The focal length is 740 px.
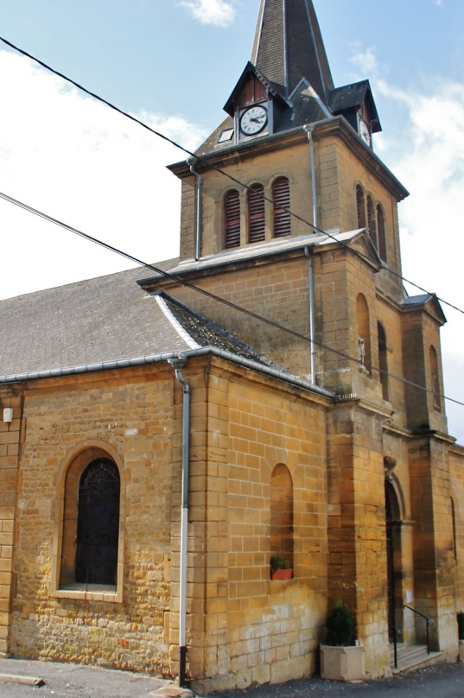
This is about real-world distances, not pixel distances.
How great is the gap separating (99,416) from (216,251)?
680 cm

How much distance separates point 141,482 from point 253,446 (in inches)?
76.6

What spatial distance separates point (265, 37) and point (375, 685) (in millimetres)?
16472

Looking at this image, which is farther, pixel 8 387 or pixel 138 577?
pixel 8 387

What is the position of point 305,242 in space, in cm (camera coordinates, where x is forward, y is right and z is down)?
(1621, 161, -235)

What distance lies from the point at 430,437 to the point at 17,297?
40.6ft

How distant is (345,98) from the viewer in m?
19.2

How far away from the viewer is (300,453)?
1362cm

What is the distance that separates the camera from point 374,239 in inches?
753

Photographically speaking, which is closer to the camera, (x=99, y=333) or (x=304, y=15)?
(x=99, y=333)

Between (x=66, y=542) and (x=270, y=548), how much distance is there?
11.4 feet

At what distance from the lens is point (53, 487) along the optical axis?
12.8 m

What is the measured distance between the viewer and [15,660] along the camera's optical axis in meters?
12.5

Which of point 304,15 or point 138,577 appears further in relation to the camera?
point 304,15

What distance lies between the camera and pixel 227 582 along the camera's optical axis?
36.5ft

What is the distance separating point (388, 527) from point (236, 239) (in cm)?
771

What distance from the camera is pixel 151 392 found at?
39.6ft

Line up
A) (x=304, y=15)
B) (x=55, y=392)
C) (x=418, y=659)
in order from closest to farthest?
(x=55, y=392)
(x=418, y=659)
(x=304, y=15)

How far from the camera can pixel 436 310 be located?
20.0 meters

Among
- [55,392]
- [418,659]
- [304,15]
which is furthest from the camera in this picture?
[304,15]

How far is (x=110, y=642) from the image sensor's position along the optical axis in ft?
38.0

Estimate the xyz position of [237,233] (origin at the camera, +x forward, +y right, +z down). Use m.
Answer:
(18.03, 0.13, -2.83)

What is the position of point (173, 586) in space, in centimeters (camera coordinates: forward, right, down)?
(1101, -87, 350)
